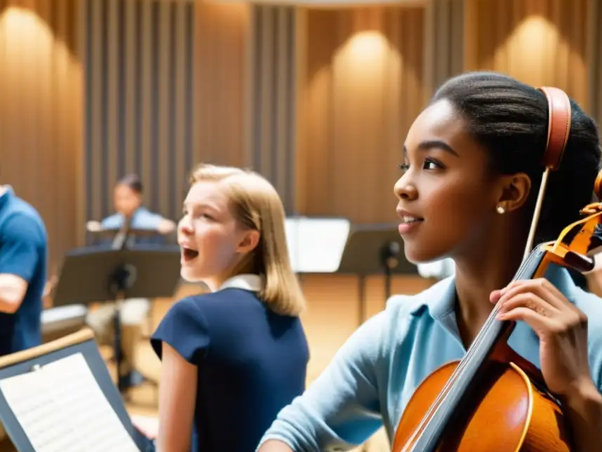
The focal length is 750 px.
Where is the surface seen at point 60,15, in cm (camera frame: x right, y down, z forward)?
(-259, -227, 802)

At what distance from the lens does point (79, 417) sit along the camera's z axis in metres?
1.37

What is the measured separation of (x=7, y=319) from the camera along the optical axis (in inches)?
97.1

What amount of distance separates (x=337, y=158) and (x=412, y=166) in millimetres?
8462

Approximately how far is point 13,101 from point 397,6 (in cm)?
458

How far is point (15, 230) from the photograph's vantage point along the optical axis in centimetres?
245

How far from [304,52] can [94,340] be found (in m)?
8.09

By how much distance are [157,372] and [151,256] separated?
160 centimetres

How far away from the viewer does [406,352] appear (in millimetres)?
1058

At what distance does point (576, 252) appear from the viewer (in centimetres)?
87

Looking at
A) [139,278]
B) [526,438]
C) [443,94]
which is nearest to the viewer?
[526,438]

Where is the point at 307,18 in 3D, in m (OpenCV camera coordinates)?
(0.08, -2.55, 9.27)

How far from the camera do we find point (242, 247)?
1.76 m

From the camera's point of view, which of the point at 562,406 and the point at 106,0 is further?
the point at 106,0

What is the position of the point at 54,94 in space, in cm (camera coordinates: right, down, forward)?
(-267, -143, 806)

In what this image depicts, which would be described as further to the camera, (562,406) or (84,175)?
(84,175)

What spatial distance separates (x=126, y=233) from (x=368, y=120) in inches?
166

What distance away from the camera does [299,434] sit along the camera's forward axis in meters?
1.03

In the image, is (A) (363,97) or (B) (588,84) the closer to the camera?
(B) (588,84)

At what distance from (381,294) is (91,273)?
5.04m

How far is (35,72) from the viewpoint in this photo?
7.87 meters

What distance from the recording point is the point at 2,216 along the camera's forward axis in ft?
8.13

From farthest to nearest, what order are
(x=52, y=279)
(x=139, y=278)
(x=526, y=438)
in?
(x=52, y=279)
(x=139, y=278)
(x=526, y=438)
